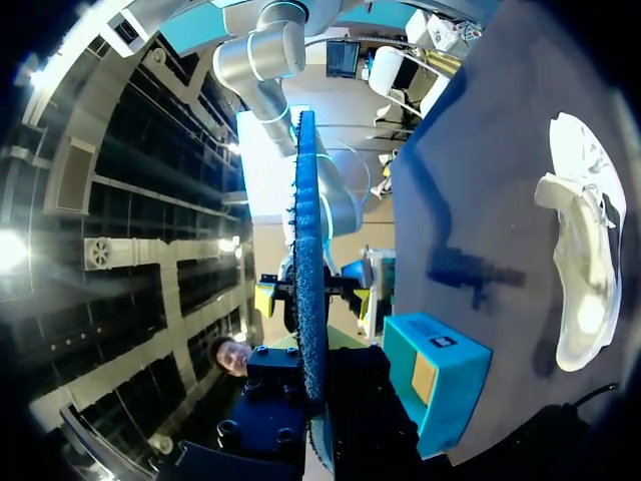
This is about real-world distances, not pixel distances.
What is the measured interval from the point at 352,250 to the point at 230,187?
447.0 centimetres

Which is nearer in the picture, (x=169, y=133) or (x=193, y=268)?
(x=169, y=133)

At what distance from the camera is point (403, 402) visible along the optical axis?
519 millimetres

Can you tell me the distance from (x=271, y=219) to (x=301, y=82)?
1.780m

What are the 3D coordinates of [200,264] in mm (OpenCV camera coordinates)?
(-2768, 436, 4434)

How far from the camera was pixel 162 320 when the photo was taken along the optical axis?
3171mm

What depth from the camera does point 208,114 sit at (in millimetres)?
4215

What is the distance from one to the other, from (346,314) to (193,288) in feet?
11.786

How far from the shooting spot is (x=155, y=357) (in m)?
2.776

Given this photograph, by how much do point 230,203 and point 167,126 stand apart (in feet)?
9.175

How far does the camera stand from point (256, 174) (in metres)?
1.855

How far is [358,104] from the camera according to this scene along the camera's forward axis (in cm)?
205.6

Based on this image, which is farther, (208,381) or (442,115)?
(208,381)

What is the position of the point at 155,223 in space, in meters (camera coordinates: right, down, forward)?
(-3.124, -0.413, 3.178)

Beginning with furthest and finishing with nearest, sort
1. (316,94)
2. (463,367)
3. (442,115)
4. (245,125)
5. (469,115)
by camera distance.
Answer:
1. (316,94)
2. (245,125)
3. (442,115)
4. (469,115)
5. (463,367)

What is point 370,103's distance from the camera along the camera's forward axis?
2055 mm

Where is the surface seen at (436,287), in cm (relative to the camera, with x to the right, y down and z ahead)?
(35.4, 12.5, 56.0)

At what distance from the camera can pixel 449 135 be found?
43.2cm

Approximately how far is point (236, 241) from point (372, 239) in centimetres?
460.2

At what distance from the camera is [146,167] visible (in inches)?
110.58

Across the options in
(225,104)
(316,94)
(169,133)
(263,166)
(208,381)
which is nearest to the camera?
(263,166)

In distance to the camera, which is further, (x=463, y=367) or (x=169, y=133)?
(x=169, y=133)

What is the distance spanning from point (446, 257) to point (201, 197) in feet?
16.772
